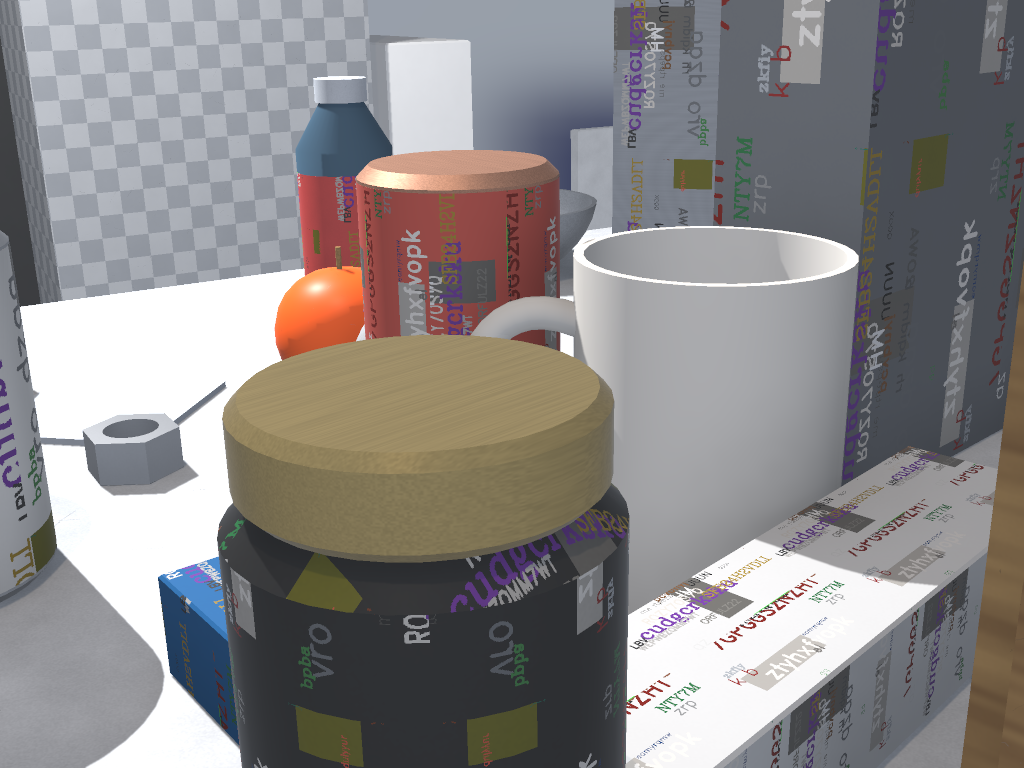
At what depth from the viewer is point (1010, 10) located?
1.321 feet

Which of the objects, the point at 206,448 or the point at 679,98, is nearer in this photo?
the point at 206,448

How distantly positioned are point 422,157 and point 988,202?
0.206 m

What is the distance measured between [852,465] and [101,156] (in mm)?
1680

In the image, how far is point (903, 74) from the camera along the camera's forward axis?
364 mm

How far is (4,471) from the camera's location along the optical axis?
346 millimetres

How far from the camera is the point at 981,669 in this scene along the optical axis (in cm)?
20.8

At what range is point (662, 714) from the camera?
0.759 feet

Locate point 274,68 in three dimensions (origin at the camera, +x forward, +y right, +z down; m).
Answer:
(1.942, -0.395, -0.525)

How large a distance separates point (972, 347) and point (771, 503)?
0.163 meters

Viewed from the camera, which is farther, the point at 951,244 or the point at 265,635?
the point at 951,244

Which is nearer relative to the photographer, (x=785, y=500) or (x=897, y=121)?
(x=785, y=500)

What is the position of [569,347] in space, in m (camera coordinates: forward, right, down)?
(0.600, 0.030, -0.019)

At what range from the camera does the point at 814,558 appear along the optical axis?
0.293m

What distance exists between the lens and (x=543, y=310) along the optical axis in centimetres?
34.1

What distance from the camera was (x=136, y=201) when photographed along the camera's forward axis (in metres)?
1.888

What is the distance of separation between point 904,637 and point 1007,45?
0.239 metres

